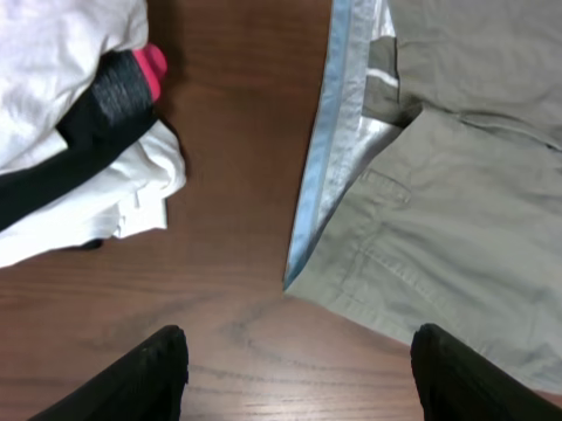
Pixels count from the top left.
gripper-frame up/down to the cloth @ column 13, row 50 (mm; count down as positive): -59
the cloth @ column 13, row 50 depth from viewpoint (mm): 218
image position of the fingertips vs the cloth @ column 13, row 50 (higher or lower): lower
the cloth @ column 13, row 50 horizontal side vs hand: left
